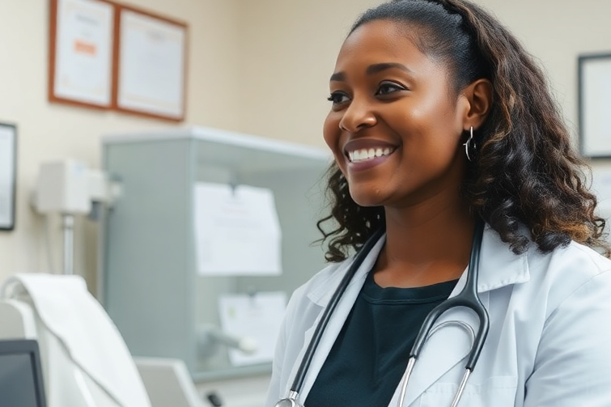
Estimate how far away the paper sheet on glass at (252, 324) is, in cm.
358.2
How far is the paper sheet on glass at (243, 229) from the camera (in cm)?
349.8
